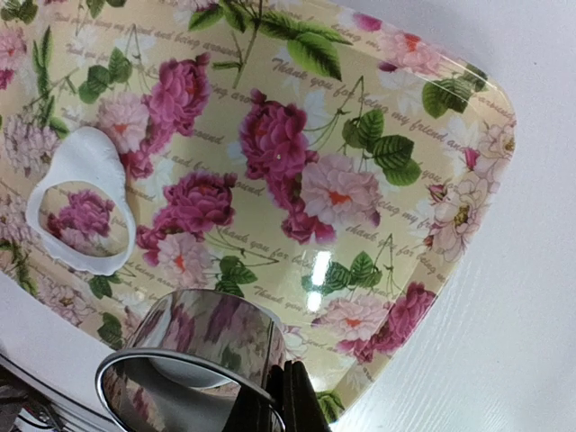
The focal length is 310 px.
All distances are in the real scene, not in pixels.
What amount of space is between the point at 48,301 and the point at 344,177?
21.6 cm

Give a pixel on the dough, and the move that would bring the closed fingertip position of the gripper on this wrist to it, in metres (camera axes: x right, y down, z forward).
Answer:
[90,153], offset (-0.096, -0.082, 0.037)

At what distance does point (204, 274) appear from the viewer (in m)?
0.150

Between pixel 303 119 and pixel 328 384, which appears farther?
pixel 328 384

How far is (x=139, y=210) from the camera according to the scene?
14.4 cm

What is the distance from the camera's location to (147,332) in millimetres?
79

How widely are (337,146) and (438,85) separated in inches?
1.97

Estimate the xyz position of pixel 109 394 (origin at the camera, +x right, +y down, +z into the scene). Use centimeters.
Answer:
(-5.7, 5.9, 8.0)

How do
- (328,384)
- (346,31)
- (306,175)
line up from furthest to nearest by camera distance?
1. (328,384)
2. (306,175)
3. (346,31)

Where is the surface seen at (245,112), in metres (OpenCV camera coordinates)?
(-0.015, -0.043, 0.122)

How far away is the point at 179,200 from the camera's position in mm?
139

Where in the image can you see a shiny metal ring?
[193, 346]

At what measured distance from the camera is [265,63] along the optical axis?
115 millimetres

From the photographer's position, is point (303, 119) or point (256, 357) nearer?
point (256, 357)

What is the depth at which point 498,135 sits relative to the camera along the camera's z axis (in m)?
0.100

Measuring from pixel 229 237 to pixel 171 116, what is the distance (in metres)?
0.061

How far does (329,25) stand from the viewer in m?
0.101

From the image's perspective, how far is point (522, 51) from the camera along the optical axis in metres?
0.095

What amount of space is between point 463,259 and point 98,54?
20.7 centimetres
